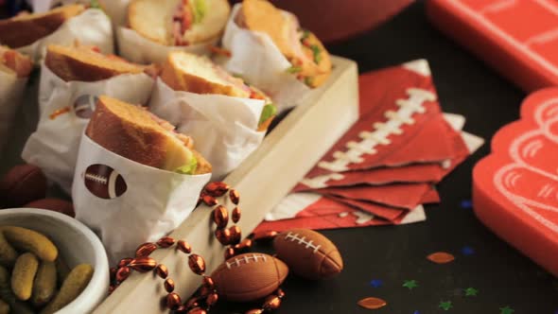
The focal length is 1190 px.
Input: Along the camera's optical axis, how much farther is the stack of napkins at (381,158) than the wrapped sandwich at (134,177)?
Output: ~165 mm
Input: Give me the direct distance from the pickle at (24,275) to the football sticker on wrapper at (104,182).
Output: ~91 mm
Input: The pickle at (24,275) further away than the point at (444,75)?
Output: nope
Input: Need the farther of the point at (58,16) and the crusty bread roll at (142,137) from the camera.
Output: the point at (58,16)
Input: How far would I have to move to get from the crusty bread roll at (142,137) to the stack of napkins at (381,158) in a straight line?
Output: ~247 mm
Input: If I'm looking through this camera, how far away is the point at (19,54)?
Output: ~973 mm
